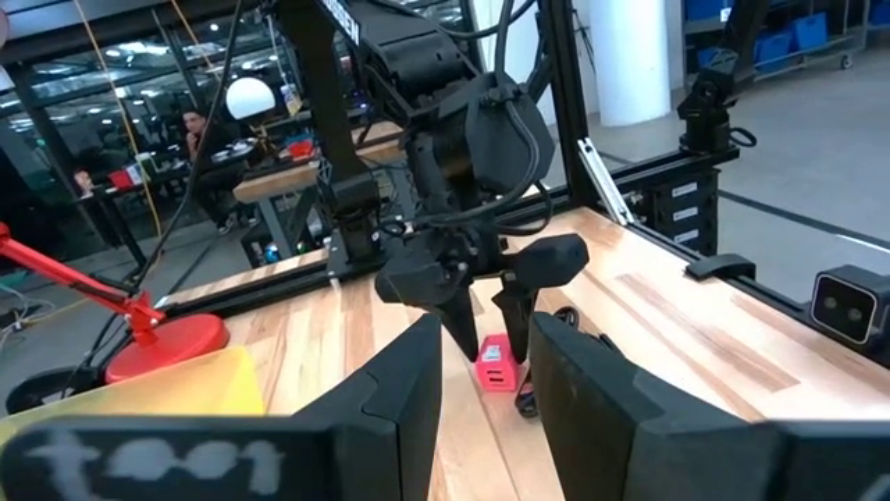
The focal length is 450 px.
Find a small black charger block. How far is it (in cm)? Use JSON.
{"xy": [851, 291], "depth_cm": 33.3}
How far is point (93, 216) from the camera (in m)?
4.162
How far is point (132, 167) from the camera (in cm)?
346.9
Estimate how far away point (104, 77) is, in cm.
403.1
